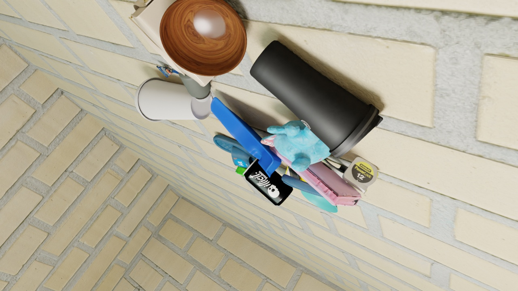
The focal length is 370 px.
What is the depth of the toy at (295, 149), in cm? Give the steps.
Opposite edges: (271, 125), (316, 162)
True span parallel to the image plane ≈ 11.8 cm
Span in pixels = √((316 - 271)² + (162 - 125)²) = 58 px
Distance from the camera = focal length · true span / span in pixels = 370 · 11.8 / 58 = 75.3 cm
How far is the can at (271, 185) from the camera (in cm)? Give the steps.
Opposite edges: (249, 165), (286, 198)
True span parallel to the image plane ≈ 15.0 cm
Span in pixels = √((286 - 249)² + (198 - 165)²) = 50 px
Distance from the camera = focal length · true span / span in pixels = 370 · 15.0 / 50 = 111.0 cm
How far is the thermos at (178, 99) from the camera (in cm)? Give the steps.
Opposite edges: (135, 99), (212, 99)
True span parallel to the image plane ≈ 21.8 cm
Span in pixels = 212 - 135 = 77 px
Distance from the camera = focal length · true span / span in pixels = 370 · 21.8 / 77 = 104.8 cm
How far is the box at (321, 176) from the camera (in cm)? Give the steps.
Opposite edges: (273, 147), (343, 205)
True span parallel to the image plane ≈ 20.6 cm
Span in pixels = √((343 - 273)² + (205 - 147)²) = 91 px
Distance from the camera = focal length · true span / span in pixels = 370 · 20.6 / 91 = 83.8 cm
